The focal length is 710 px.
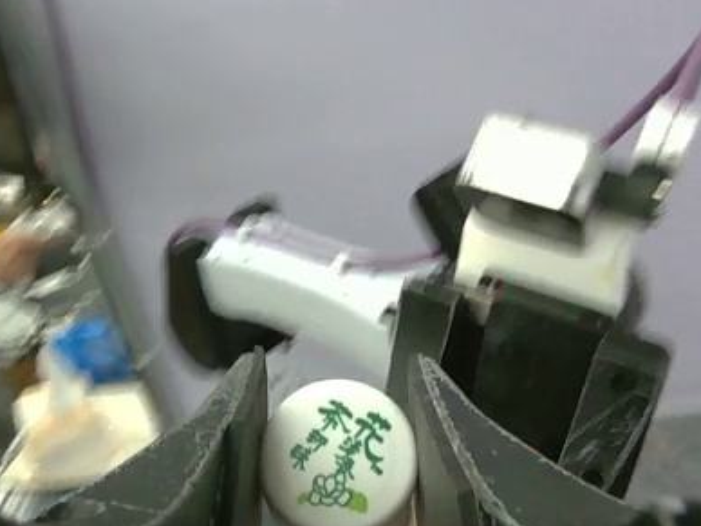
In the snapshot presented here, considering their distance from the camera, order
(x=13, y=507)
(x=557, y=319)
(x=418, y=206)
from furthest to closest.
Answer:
(x=13, y=507) → (x=418, y=206) → (x=557, y=319)

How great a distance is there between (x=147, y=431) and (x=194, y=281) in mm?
564

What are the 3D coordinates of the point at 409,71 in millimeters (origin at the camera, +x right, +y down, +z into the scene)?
(63, -205, 761)

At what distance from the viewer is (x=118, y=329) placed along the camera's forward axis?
2.868 ft

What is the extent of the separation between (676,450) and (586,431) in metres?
0.715

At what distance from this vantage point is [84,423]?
0.959m

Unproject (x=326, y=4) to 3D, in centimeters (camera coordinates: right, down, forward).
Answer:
(-2.5, -26.5, 72.9)

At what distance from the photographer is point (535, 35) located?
0.744 meters

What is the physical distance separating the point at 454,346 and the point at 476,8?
1.853 feet

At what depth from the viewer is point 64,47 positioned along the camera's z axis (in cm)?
74.9

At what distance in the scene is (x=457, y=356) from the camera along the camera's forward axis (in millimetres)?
264

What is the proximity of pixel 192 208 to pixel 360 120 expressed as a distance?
0.224m

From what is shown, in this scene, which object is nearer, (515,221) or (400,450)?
(400,450)

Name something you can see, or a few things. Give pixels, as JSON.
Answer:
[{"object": "cap", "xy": [338, 449]}]

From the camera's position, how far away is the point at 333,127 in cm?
78.8

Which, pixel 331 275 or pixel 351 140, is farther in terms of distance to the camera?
pixel 351 140

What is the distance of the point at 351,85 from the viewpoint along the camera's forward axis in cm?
76.8

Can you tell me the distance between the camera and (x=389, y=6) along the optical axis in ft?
2.393
